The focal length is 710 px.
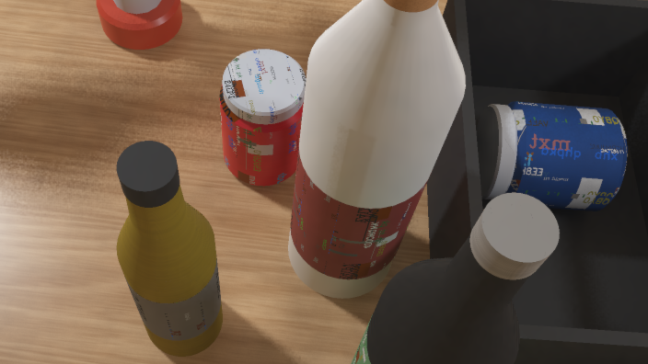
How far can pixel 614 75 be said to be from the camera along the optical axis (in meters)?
0.675

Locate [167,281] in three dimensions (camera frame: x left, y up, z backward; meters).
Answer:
(0.092, -0.059, -0.416)

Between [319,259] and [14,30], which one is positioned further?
[14,30]

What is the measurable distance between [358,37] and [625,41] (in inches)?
14.79

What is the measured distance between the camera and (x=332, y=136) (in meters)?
0.391

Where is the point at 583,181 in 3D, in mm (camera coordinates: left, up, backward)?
(-204, 0, -569)

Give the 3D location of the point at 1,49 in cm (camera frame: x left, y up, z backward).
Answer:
(30.6, 12.6, -67.0)

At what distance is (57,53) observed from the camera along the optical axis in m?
0.673

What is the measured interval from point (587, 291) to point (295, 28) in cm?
36.8

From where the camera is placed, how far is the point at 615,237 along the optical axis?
62.2 centimetres

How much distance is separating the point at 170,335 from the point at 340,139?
204 mm

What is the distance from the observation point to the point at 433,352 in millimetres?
341

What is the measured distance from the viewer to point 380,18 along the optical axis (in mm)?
345

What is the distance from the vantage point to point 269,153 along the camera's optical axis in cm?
56.9

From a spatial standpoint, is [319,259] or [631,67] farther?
[631,67]

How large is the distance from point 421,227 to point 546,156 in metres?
0.119

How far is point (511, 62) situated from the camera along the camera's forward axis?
66.4cm

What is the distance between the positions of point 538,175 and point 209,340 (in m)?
0.286

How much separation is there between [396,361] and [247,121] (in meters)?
0.248

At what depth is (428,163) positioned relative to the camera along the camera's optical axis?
41.8cm
